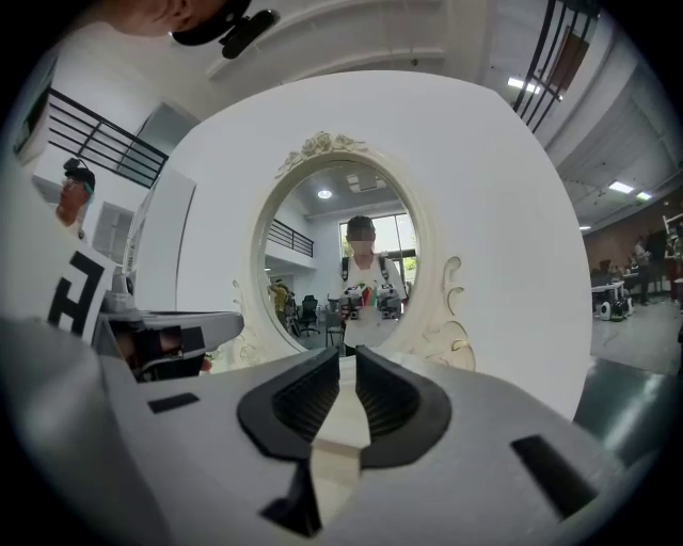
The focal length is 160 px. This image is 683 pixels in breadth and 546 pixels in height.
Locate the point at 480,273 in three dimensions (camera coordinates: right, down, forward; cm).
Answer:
(30.2, 0.8, 28.9)

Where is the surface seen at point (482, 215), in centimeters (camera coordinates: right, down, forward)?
(33.7, -13.0, 30.4)

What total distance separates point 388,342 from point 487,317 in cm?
22.6

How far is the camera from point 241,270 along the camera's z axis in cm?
45.4

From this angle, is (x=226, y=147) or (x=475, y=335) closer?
(x=475, y=335)

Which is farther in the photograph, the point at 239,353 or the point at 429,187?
the point at 239,353

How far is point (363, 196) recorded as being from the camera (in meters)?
0.421

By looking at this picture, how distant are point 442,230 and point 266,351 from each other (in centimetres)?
53.7

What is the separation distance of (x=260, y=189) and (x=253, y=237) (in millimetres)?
188

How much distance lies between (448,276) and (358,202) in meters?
0.298

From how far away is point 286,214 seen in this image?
0.488 m

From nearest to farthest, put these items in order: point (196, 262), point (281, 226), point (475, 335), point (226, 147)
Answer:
1. point (475, 335)
2. point (281, 226)
3. point (196, 262)
4. point (226, 147)

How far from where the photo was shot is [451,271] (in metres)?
0.293

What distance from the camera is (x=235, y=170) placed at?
60.4 centimetres

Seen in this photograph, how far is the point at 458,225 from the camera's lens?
0.313 metres

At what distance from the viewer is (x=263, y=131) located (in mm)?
599

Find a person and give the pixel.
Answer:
(364, 278)

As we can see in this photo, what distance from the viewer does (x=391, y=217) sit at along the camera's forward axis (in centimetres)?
38.7
